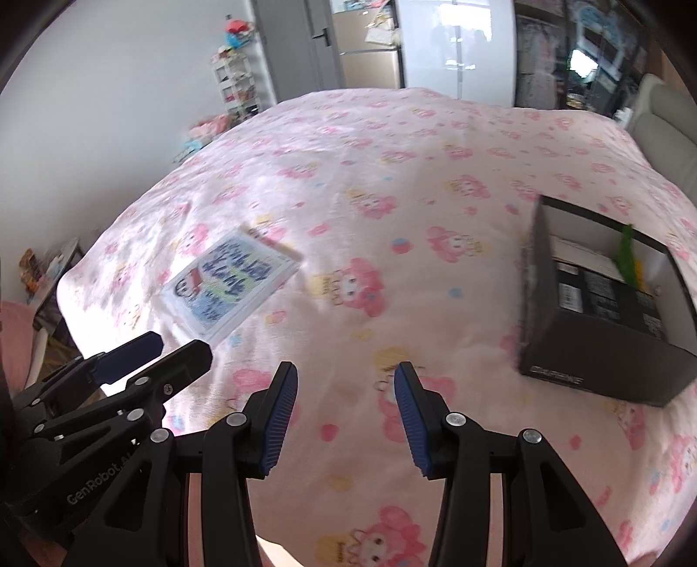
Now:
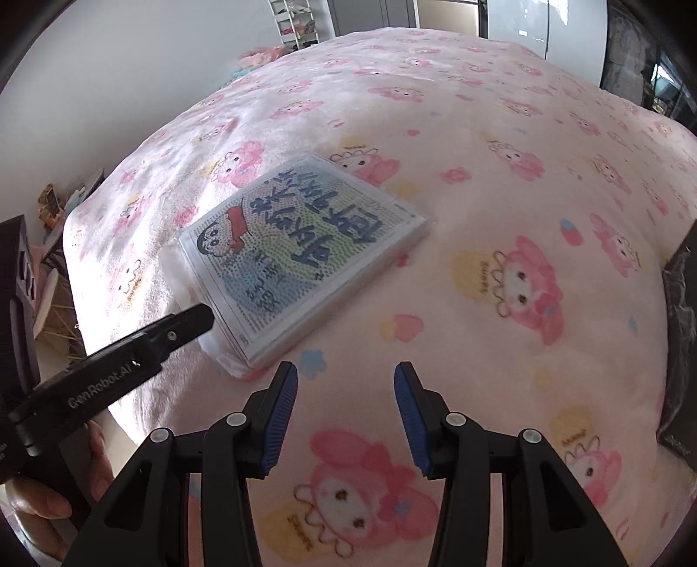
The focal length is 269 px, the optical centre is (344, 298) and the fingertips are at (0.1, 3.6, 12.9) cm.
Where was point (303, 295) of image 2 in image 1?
[229, 310]
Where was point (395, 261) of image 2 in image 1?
[279, 286]
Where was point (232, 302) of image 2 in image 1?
[195, 319]
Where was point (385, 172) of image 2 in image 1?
[277, 236]
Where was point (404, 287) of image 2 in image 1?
[280, 299]
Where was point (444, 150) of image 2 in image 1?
[317, 213]
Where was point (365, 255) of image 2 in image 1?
[259, 286]
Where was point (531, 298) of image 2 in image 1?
[357, 292]
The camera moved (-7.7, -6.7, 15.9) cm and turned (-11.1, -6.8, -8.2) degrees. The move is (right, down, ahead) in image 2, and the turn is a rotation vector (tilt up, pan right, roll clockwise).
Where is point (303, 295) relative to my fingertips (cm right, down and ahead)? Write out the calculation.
Match in image 1: (229, 310)
Lens distortion: small
With the camera's turn undone = (229, 310) rotated by (11.1, 6.8, 8.2) degrees = (267, 244)
Parallax in y = 244 − 295 = -51 px
Pixels from centre = 244 − 298 = -54 px
Depth = (focal length × move down − pixels from centre × move ahead) ÷ parallax = (269 × (-6.7) − (-54) × 15.9) ÷ (-51) = (-1802.3 − (-858.6)) ÷ (-51) = -943.7 ÷ (-51) = 18.5 cm
Right of the camera = (x − centre x) × depth ÷ focal length = (303 − 344) × 18.5 ÷ 269 = -2.8 cm
Down from the camera = (y − centre y) × depth ÷ focal length = (295 − 298) × 18.5 ÷ 269 = -0.2 cm
Offset = (right, down, depth) − fingertips = (-2.8, -0.2, 18.5) − (0.1, 3.6, 12.9) = (-2.9, -3.8, 5.6) cm
Would closing now pinch that exact spot? no
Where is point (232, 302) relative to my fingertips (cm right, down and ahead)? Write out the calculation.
Match in image 1: (195, 319)
Lens distortion: large, but it mostly cancels out here
With the camera's turn undone = (195, 319) rotated by (11.1, 6.8, 8.2) degrees = (235, 249)
Parallax in y = 249 − 302 = -53 px
Pixels from centre = 249 − 298 = -49 px
Depth = (focal length × move down − pixels from centre × move ahead) ÷ parallax = (269 × (-6.7) − (-49) × 15.9) ÷ (-53) = (-1802.3 − (-779.1)) ÷ (-53) = -1023.2 ÷ (-53) = 19.3 cm
Right of the camera ≈ -8.6 cm
Down from the camera ≈ 0.3 cm
Offset = (right, down, depth) − fingertips = (-8.6, 0.3, 19.3) − (0.1, 3.6, 12.9) = (-8.7, -3.3, 6.4) cm
Would closing now pinch that exact spot? no
